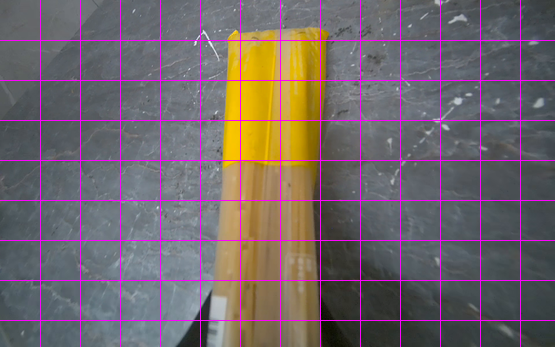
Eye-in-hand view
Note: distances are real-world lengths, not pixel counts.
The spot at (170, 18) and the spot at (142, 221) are 0.280 m apart.
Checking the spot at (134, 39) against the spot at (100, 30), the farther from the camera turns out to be the spot at (100, 30).
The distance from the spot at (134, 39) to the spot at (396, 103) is 0.365 m.
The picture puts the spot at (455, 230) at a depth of 0.103 m.
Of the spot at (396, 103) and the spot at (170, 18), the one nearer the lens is the spot at (396, 103).
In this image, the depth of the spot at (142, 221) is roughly 0.166 m.
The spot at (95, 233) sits 0.177 m from the camera.
